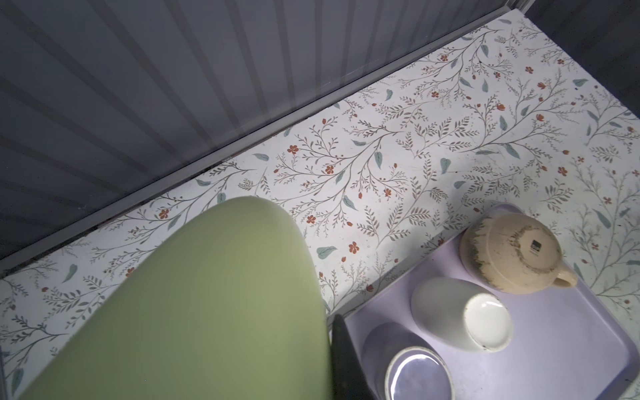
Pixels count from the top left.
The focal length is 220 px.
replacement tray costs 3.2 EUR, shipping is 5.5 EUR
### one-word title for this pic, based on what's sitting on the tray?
Cups

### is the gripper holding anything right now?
No, it doesn't appear to be holding anything.

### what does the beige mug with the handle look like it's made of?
It looks like it's made of ceramic.

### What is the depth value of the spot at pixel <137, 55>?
9.7 inches.

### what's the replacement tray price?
3.2 EUR

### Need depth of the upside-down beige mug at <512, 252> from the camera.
10.7 inches.

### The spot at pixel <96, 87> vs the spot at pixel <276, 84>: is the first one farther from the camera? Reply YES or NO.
NO.

